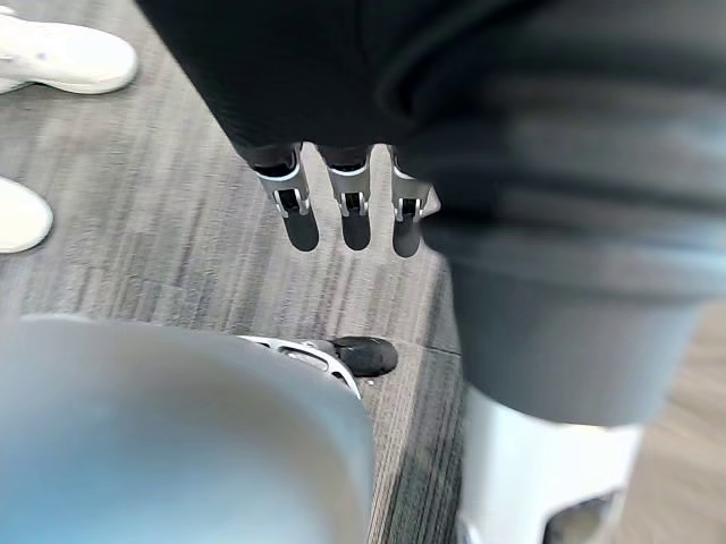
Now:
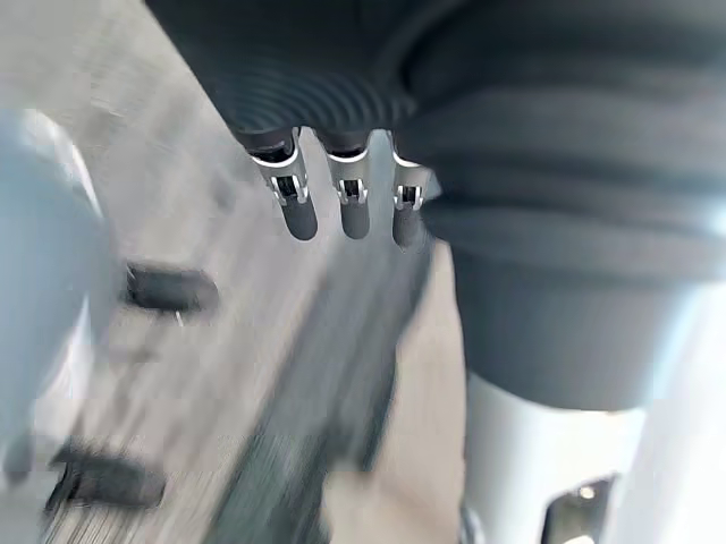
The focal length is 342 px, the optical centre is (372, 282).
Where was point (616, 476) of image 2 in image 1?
on the gripper
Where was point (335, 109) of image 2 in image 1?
on the gripper
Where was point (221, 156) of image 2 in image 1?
hidden
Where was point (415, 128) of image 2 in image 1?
on the gripper
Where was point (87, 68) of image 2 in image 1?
[180, 150]
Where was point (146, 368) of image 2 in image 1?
hidden
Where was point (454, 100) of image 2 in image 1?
on the gripper
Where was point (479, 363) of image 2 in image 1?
on the gripper
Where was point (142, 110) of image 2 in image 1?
[227, 174]
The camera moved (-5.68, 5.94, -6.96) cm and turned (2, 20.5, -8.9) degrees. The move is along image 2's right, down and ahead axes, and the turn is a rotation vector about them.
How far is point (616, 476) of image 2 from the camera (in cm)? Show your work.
Match in image 1: it moves with the camera, so can't triangulate
Depth by eye ≈ 7.0 cm
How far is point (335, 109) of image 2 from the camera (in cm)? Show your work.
Match in image 1: it moves with the camera, so can't triangulate
Depth by eye ≈ 7.3 cm
